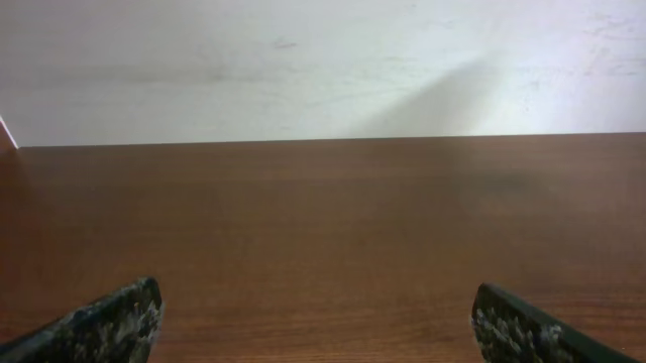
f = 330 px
Taking depth into account, the spot at (481, 114) and the spot at (137, 158) are 63 centimetres apart.
The camera is separated from the spot at (279, 28) by 53 centimetres.
The scene depth at the white wall at (304, 61) is 56 centimetres.
Along the camera's viewing axis, the spot at (137, 158) is 57 centimetres out.
The camera sees the spot at (481, 114) at a depth of 61 centimetres.
Relative to the camera, the spot at (287, 87) sits at a depth of 58 centimetres.
